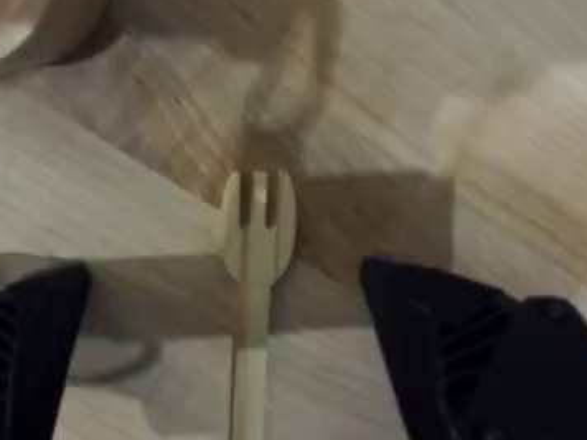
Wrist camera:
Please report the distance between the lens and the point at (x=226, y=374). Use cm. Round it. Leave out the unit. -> 22
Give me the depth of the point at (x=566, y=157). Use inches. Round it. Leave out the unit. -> 8
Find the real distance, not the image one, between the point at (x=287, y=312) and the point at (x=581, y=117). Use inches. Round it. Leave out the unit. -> 4
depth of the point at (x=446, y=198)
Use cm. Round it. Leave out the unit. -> 21
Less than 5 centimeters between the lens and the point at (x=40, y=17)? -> No
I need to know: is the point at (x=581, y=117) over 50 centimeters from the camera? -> No
